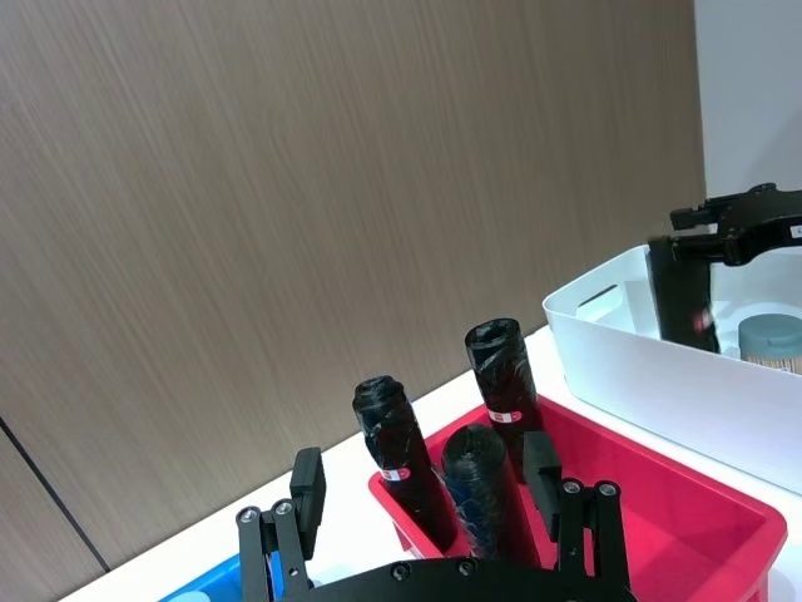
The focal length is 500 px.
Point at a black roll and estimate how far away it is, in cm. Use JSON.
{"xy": [382, 408], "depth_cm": 36.8}
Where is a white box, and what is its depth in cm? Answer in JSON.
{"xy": [728, 408], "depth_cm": 37.9}
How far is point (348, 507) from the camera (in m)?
0.505
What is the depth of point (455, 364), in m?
0.673
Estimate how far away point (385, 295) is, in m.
0.605
